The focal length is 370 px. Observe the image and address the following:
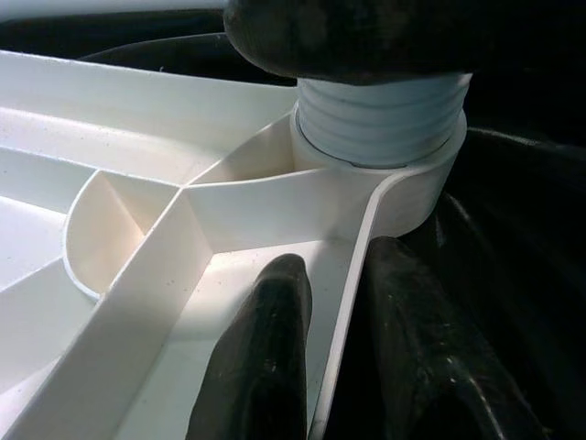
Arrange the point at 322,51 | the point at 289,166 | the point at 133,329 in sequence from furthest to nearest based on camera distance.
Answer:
the point at 289,166 → the point at 133,329 → the point at 322,51

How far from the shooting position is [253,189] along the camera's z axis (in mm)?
117

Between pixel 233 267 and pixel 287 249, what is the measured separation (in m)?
0.02

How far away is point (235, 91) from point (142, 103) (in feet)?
0.18

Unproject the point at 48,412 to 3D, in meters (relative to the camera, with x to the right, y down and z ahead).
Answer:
(-0.053, 0.041, 0.079)

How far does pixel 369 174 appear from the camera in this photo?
0.11m

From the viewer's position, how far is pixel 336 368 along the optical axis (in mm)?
67

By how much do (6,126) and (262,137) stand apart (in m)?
0.16

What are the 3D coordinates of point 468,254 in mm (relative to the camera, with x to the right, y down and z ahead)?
(58, 12, 126)

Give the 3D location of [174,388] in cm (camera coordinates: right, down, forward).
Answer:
(-3.6, 4.9, 10.8)

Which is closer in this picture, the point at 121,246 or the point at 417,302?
the point at 417,302

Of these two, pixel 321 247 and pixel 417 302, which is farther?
pixel 321 247

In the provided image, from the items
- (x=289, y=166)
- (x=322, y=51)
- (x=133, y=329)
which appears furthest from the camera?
(x=289, y=166)

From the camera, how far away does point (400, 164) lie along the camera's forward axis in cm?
10.2

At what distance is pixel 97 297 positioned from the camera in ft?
0.32

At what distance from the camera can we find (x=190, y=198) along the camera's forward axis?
0.400 ft

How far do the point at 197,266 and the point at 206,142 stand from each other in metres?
0.07

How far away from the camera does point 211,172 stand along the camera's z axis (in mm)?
128

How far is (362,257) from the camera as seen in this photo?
81 mm

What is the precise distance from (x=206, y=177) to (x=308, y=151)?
36 mm

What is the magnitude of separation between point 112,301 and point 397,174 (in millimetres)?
82

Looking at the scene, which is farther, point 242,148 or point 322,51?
point 242,148

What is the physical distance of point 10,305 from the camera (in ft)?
0.37
